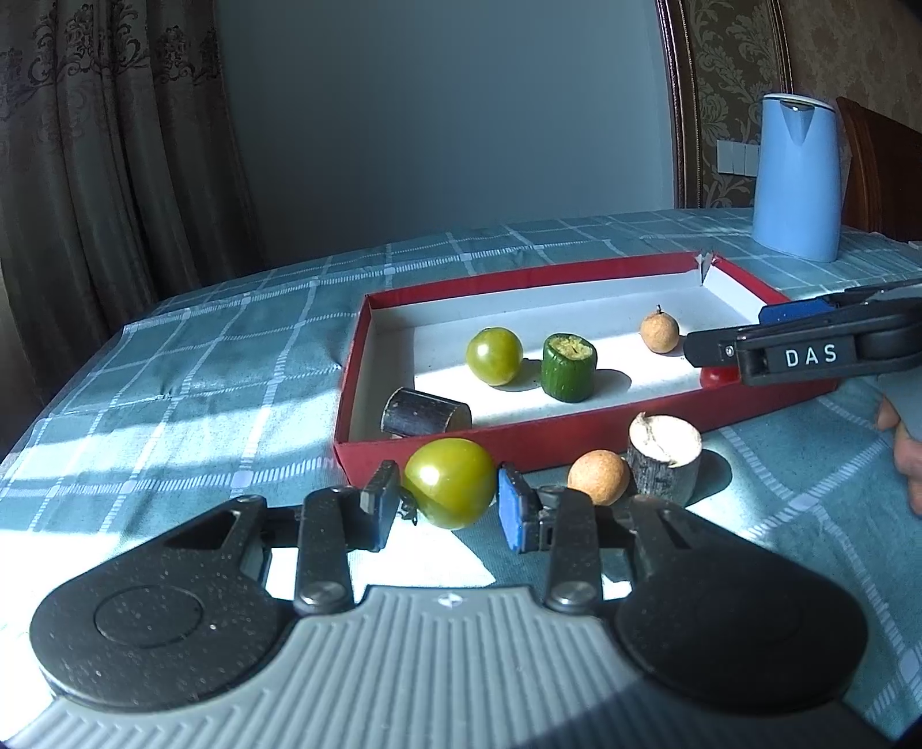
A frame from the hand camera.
is the green tomato at (449, 477) over 4 centimeters wide
Yes or no?
No.
Please report the distance between the lens and the green tomato at (449, 477). Use a full sentence.
The depth of the green tomato at (449, 477) is 13.9 centimeters.
How far would I have to move to get from the blue kettle at (798, 183) to the green tomato at (449, 477) in a straight line? Reply in plain English.
Straight-line distance, the blue kettle at (798, 183) to the green tomato at (449, 477): 60.1 centimeters.
